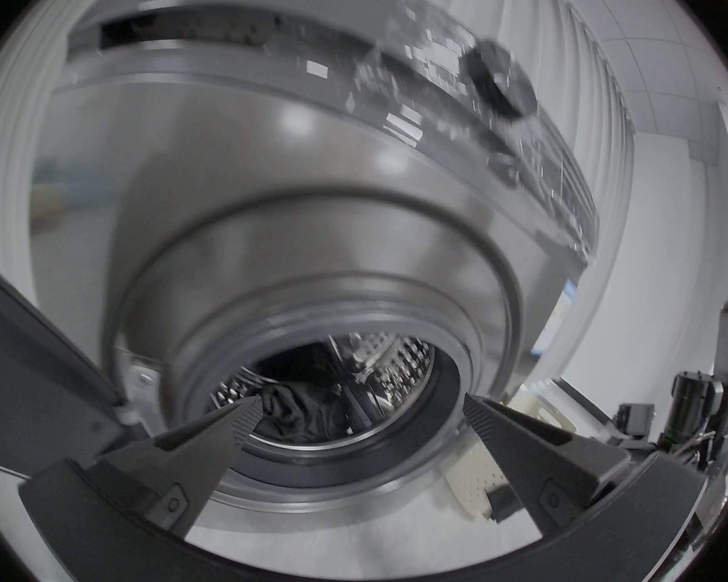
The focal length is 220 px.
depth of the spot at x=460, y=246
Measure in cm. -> The depth is 14.7 centimeters.
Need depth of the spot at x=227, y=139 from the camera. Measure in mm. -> About 78 millimeters.
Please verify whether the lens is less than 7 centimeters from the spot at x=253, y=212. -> no
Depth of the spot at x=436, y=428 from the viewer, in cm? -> 26.6 centimeters or so.
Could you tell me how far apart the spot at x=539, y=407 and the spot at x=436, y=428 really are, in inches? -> About 29.8 inches, straight-line.
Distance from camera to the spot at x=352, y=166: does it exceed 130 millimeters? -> no
